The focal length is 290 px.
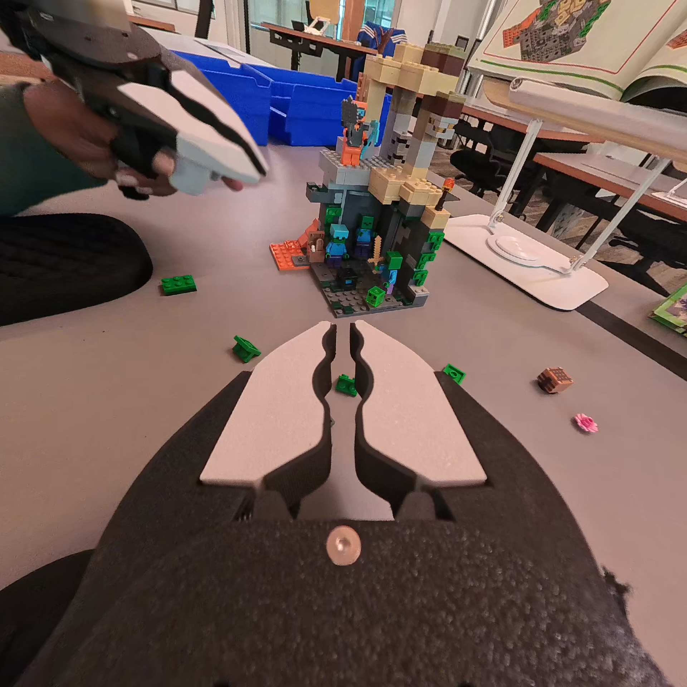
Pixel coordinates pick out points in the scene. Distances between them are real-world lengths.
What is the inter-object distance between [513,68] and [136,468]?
53.3 cm

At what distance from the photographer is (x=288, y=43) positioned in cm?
285.4

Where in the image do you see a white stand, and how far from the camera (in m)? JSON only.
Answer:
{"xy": [527, 260], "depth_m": 0.396}

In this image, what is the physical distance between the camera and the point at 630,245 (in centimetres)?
176.0

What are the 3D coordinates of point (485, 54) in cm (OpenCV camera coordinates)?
(18.0, -36.5, 36.4)

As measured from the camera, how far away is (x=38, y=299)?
201 millimetres

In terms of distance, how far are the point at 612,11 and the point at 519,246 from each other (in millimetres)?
227

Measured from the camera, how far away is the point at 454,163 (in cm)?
216.5

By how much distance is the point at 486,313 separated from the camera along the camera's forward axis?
1.001ft

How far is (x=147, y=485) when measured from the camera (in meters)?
0.06

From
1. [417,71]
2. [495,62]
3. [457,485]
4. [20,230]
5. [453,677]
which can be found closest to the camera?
[453,677]

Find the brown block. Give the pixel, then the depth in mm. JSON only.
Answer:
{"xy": [554, 380], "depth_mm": 229}

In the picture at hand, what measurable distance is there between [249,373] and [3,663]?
0.12 m

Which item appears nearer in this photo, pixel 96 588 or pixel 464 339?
pixel 96 588

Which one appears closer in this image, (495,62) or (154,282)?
(154,282)

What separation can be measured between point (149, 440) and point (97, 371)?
6.5cm

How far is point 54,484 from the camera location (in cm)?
14.0

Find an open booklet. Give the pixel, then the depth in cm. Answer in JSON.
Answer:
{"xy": [557, 40], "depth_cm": 31.0}

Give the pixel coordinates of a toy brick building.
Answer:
(379, 208)

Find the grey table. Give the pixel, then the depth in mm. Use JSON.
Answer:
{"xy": [154, 401], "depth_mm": 177}

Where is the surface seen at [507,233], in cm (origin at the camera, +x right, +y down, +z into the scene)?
(26.2, -17.5, 46.1)

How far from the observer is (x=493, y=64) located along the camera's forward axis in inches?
14.05

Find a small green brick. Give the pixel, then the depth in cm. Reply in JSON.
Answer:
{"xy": [345, 384], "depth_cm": 20.2}
